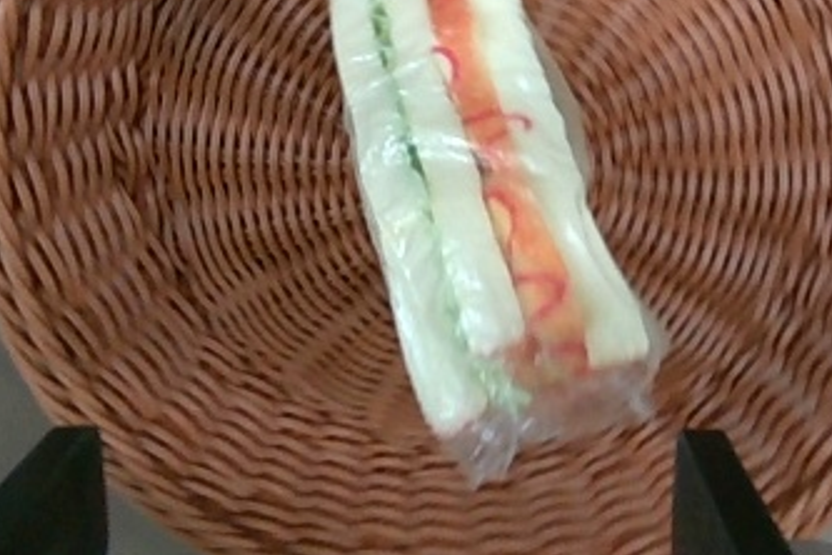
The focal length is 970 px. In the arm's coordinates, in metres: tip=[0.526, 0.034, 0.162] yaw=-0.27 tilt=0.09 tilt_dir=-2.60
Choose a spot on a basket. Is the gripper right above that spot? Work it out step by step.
Basket: pixel (788, 21)
Where the gripper would land: (421, 341)
Gap right in the image ≈ 0.101 m
Gap up in the image ≈ 0.052 m
Image right, in the arm's axes = (cos(yaw), sin(yaw)) = (cos(-0.27), sin(-0.27)) = (0.964, -0.267)
Image up, in the arm's axes = (-sin(yaw), cos(yaw)) = (0.267, 0.964)
Move = gap right * image right + gap up * image up = 0.101 * (0.964, -0.267) + 0.052 * (0.267, 0.964) = (0.111, 0.023) m
New position = tip + move = (0.526, 0.034) + (0.111, 0.023) = (0.637, 0.057) m
Length of the move = sqrt(0.111^2 + 0.023^2) = 0.113 m
Lined up (within 0.02 m)? 0.113 >= 0.02, so no
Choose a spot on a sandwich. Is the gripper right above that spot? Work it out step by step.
Sandwich: pixel (475, 186)
Where the gripper would land: (421, 341)
Gap right in the image ≈ 0.011 m
Gap up in the image ≈ 0.026 m
Image right, in the arm's axes = (cos(yaw), sin(yaw)) = (cos(-0.27), sin(-0.27)) = (0.964, -0.267)
Image up, in the arm's axes = (-sin(yaw), cos(yaw)) = (0.267, 0.964)
Move = gap right * image right + gap up * image up = 0.011 * (0.964, -0.267) + 0.026 * (0.267, 0.964) = (0.018, 0.022) m
New position = tip + move = (0.526, 0.034) + (0.018, 0.022) = (0.544, 0.056) m
Length of the move = sqrt(0.018^2 + 0.022^2) = 0.028 m
Lined up (within 0.02 m)? 0.028 >= 0.02, so no
